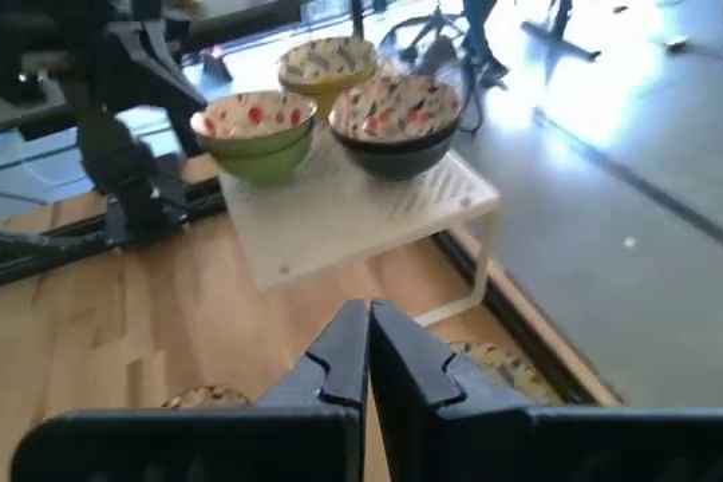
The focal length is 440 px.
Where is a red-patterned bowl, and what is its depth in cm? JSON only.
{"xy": [251, 122], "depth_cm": 46.6}
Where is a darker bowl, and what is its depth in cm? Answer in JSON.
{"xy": [399, 166], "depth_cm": 37.4}
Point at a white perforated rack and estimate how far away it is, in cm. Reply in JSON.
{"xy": [316, 222], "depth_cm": 39.7}
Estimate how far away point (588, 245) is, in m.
1.592
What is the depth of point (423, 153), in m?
0.361
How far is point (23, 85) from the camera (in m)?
0.267
